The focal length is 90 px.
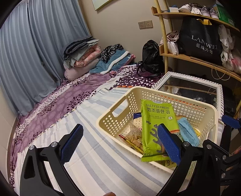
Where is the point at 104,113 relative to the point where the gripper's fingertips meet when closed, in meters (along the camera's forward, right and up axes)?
(0.123, -0.040, -0.006)

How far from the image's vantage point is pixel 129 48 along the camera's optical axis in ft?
3.565

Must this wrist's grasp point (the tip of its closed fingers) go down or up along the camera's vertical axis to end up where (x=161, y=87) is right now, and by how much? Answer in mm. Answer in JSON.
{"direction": "up", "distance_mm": 102}

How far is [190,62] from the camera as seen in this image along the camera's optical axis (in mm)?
628

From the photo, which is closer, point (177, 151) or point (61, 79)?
point (177, 151)

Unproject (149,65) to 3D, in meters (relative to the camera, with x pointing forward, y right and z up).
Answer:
(0.774, 0.271, 0.306)

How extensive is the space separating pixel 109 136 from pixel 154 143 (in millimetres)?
98

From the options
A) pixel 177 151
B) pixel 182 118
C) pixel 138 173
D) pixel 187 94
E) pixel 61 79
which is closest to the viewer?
pixel 177 151

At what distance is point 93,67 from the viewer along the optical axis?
4.171ft

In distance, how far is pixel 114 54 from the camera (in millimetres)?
1117

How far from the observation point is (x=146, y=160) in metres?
0.124

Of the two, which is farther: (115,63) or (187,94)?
(115,63)

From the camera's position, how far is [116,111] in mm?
294

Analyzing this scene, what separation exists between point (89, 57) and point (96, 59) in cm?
11.7

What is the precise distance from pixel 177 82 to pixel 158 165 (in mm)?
491

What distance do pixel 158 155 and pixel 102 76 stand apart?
99.2 cm

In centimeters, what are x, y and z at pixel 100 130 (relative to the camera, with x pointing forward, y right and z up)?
(21.0, -4.4, -7.4)

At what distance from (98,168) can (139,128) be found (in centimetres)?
17.6

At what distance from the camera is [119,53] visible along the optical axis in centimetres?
112.2

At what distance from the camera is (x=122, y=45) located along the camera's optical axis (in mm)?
1141

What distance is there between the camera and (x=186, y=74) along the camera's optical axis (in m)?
0.720

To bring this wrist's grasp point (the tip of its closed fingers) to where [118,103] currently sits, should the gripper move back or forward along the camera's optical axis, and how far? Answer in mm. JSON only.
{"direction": "forward", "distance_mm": 147}

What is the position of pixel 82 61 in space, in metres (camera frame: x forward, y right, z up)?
(1.130, -0.512, 0.508)

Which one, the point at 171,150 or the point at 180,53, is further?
the point at 180,53

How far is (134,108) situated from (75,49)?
1110mm

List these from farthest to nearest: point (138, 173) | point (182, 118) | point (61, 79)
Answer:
point (61, 79) > point (182, 118) > point (138, 173)

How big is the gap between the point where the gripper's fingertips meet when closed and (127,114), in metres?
0.186
